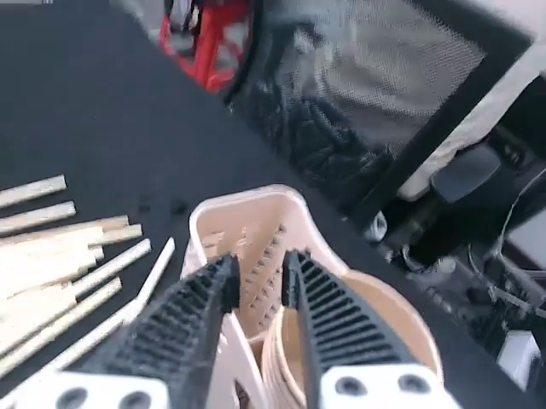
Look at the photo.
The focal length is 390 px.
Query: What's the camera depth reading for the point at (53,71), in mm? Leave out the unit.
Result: 456
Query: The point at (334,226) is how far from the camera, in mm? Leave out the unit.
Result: 473
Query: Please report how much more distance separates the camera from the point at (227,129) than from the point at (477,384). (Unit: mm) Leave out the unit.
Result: 94
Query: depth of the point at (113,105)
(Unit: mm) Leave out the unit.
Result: 460
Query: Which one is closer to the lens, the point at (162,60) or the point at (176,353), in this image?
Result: point at (176,353)
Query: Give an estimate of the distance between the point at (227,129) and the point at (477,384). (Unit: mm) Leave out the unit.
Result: 410
